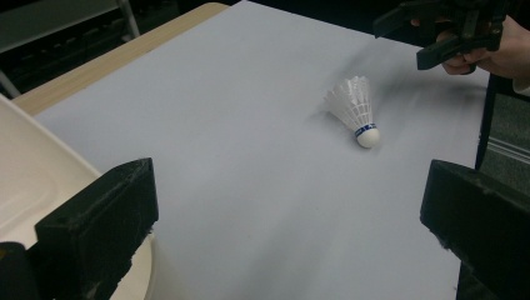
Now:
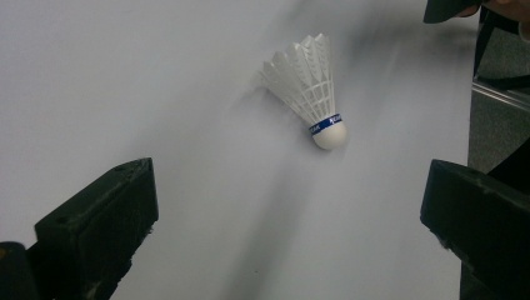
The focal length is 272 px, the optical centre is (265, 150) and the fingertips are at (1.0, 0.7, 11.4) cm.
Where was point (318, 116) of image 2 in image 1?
[360, 124]
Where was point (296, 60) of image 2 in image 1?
[348, 89]
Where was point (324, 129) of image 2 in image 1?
[364, 131]
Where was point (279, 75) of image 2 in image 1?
[336, 98]
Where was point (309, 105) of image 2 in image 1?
[355, 117]
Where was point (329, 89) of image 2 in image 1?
[368, 108]
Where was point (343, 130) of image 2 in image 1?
[377, 134]
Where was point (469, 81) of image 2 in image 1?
[477, 119]
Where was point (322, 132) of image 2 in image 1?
[363, 134]
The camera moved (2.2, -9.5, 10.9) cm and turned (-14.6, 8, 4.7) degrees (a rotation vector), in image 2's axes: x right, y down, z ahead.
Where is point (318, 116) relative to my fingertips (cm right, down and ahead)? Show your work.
Same point in image 1: (360, 124)
Lens distortion: small
Corrected for the turn = (360, 124) rotated by (14.6, -8, -4.7) degrees = (318, 47)
Disparity in y = 47 − 116 = -69 px
Pixels from centre = 47 − 150 = -103 px
Depth = (focal length × move down − pixels from centre × move ahead) / disparity = (272 × (-9.5) − (-103) × 10.9) / (-69) = (-2584 − (-1122.7)) / (-69) = -1461.3 / (-69) = 21.2 cm
Right of the camera = (x − centre x) × depth / focal length = (318 − 265) × 21.2 / 272 = 4.1 cm
Down from the camera = (y − centre y) × depth / focal length = (116 − 150) × 21.2 / 272 = -2.6 cm
From the fingertips = (right, down, depth) − fingertips = (4.1, -2.6, 21.2) − (1.0, 0.7, 11.4) = (3.1, -3.3, 9.8) cm
Would the fingertips close on that exact spot? no
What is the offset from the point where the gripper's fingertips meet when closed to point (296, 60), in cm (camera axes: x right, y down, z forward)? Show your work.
Same point in image 1: (348, 89)
Lens distortion: small
Corrected for the turn = (348, 89) rotated by (14.6, -8, -4.7) degrees = (305, 8)
Disparity in y = 8 − 60 = -52 px
Pixels from centre = 8 − 150 = -142 px
Depth = (focal length × move down − pixels from centre × move ahead) / disparity = (272 × (-9.5) − (-142) × 10.9) / (-52) = (-2584 − (-1547.8)) / (-52) = -1036.2 / (-52) = 19.9 cm
Right of the camera = (x − centre x) × depth / focal length = (296 − 265) × 19.9 / 272 = 2.3 cm
Down from the camera = (y − centre y) × depth / focal length = (60 − 150) × 19.9 / 272 = -6.6 cm
From the fingertips = (right, down, depth) − fingertips = (2.3, -6.6, 19.9) − (1.0, 0.7, 11.4) = (1.3, -7.3, 8.5) cm
Would the fingertips close on that exact spot? no
